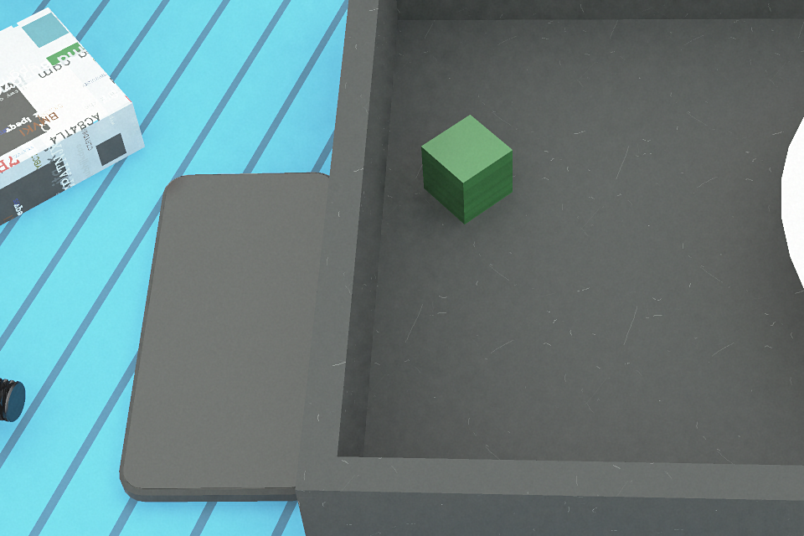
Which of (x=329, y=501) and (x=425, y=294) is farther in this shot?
(x=425, y=294)

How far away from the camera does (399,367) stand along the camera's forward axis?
1.879 ft

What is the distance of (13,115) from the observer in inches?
24.79

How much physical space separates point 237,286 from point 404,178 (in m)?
0.089

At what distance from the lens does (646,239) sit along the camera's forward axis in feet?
1.982

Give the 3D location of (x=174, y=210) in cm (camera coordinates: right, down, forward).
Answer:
(-9.5, -2.4, 62.0)

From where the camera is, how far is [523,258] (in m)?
0.602

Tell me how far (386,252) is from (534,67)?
0.123m

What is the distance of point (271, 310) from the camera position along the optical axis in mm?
586

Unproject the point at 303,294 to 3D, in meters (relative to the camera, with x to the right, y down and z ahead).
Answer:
(-0.039, 0.011, 0.590)

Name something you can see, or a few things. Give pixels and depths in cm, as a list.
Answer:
- cube (467,168): 59.7 cm

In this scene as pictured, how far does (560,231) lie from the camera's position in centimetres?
60.9

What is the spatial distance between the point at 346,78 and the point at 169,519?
17.9cm

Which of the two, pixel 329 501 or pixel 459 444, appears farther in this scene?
pixel 459 444

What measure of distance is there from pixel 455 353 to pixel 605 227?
0.087 m

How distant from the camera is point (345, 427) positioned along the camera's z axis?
0.490 meters

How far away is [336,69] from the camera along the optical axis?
0.678 meters

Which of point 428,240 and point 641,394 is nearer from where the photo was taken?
point 641,394
